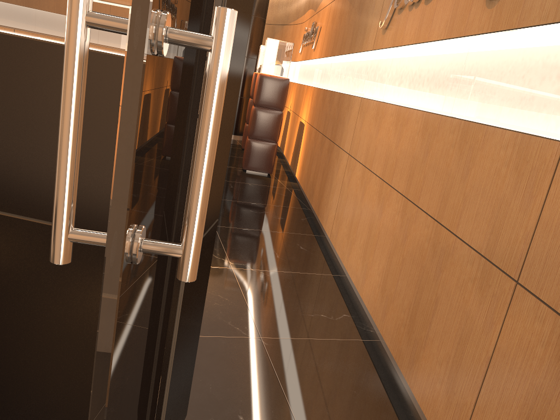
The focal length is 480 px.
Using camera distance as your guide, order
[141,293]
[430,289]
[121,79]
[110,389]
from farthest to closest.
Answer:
[430,289] → [121,79] → [141,293] → [110,389]

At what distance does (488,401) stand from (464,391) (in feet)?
0.56

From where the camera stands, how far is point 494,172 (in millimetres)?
2014

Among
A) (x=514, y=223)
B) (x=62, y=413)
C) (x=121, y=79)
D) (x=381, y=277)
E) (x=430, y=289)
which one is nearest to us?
(x=121, y=79)

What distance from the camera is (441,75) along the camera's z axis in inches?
106

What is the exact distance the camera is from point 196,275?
1.96 ft

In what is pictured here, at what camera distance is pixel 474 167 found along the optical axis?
218 cm

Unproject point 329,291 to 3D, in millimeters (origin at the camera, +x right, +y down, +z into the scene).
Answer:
(378, 621, 3708)

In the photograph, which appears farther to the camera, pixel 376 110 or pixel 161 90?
pixel 376 110

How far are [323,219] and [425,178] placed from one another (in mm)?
2391

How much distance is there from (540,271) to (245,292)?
2128mm

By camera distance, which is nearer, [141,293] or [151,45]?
[151,45]

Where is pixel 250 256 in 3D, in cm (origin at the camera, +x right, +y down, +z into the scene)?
(-25, 39, 410)

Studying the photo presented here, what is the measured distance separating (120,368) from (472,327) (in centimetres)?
171

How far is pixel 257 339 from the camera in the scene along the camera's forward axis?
2833 mm

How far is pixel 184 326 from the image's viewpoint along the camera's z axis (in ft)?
5.25

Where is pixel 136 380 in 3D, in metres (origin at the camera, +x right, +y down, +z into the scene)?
(-0.25, 0.30, 0.84)

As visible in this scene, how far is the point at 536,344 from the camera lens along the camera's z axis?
63.1 inches

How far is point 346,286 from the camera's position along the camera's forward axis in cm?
386

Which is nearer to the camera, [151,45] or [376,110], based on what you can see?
[151,45]

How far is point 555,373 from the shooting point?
1495mm

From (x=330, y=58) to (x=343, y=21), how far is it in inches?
21.4

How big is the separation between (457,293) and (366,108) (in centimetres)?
231
